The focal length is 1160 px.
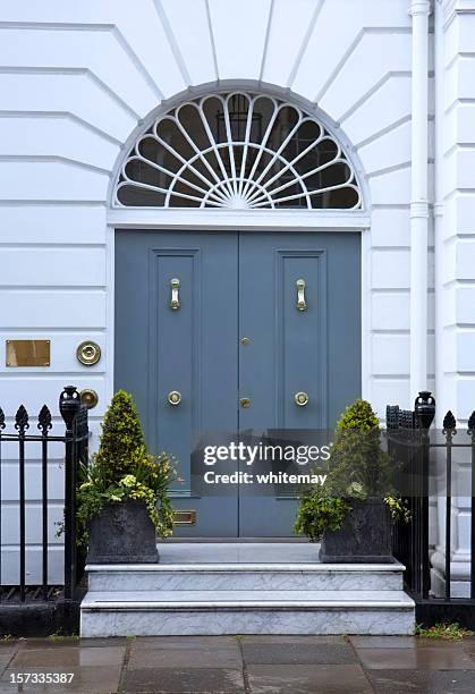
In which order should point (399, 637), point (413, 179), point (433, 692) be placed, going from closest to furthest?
point (433, 692) → point (399, 637) → point (413, 179)

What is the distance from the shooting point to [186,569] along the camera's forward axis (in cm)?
740

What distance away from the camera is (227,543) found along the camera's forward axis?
27.8ft

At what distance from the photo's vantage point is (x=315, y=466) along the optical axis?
309 inches

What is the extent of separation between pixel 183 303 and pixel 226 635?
2660 mm

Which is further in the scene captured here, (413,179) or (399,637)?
(413,179)

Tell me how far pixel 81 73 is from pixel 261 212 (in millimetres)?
1684

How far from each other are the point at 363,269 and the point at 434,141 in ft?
3.56

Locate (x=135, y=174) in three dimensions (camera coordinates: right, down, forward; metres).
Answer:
(-0.78, -1.32, 8.81)

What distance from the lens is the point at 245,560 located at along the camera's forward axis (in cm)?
766

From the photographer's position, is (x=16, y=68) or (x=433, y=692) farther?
(x=16, y=68)

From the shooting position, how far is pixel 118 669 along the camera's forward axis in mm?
6465

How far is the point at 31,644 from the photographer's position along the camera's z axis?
7.13 m

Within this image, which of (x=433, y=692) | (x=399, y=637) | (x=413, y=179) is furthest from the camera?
(x=413, y=179)

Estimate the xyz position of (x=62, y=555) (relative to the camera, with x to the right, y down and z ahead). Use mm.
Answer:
(-1270, 1513, 8406)

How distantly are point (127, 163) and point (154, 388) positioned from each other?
1.72 meters

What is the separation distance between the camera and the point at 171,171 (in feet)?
29.0

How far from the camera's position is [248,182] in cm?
882

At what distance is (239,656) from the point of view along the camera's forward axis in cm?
675

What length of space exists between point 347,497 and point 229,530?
146 cm

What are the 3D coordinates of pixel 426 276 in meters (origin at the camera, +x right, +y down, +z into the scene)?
(1.39, -0.52, 8.50)

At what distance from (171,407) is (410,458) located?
1.97 m
